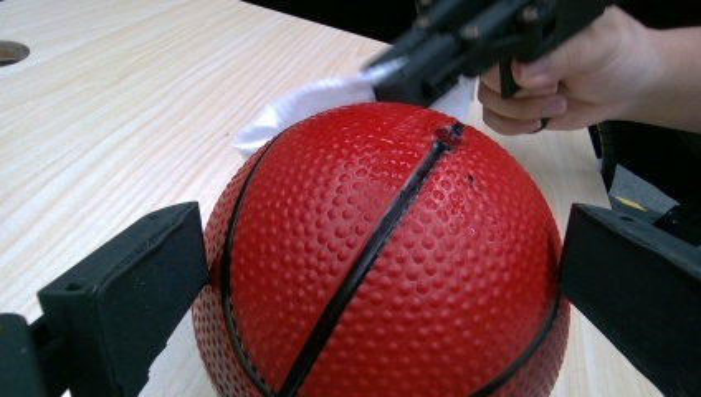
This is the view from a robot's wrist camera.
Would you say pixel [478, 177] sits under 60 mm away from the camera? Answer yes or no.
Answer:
No
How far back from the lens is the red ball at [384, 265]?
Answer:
72 mm
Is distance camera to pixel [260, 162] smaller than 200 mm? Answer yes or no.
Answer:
Yes
